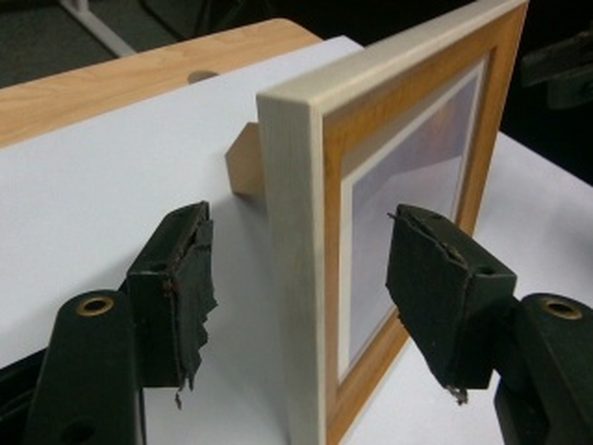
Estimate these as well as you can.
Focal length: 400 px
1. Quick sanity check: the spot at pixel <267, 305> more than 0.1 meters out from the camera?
Yep.
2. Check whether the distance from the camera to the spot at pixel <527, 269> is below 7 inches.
Nope.
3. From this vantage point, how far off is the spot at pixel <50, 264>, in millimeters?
Roughly 248 millimeters.
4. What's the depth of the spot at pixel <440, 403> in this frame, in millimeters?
Roughly 272 millimeters.
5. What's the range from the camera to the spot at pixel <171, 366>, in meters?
Roughly 0.075 meters.
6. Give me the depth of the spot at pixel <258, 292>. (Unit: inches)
Roughly 11.2 inches.
